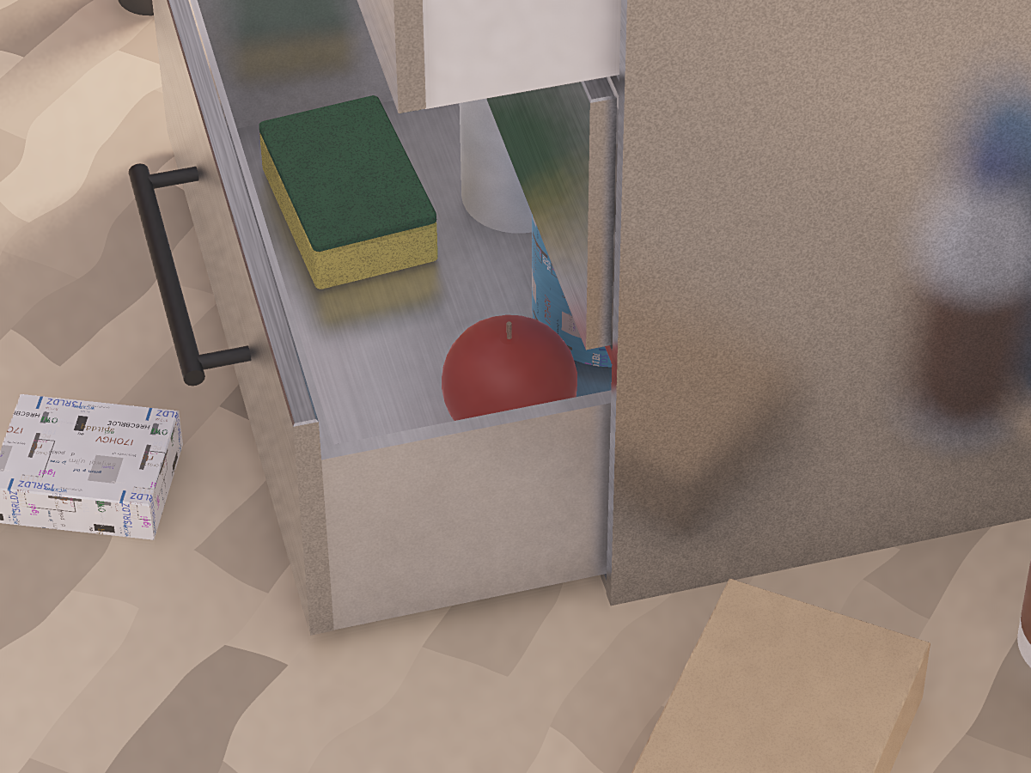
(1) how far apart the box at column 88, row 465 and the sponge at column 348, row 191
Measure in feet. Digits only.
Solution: 0.7
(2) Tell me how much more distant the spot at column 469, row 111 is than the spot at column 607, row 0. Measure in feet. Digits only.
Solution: 1.3
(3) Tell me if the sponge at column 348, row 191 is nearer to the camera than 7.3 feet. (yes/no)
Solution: yes
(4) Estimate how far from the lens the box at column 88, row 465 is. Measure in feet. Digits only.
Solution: 5.2
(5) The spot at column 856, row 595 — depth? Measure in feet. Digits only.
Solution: 5.1
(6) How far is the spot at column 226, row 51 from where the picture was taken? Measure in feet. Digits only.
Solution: 5.7
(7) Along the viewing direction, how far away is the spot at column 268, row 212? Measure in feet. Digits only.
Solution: 5.7
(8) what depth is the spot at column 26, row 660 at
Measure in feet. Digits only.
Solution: 5.0
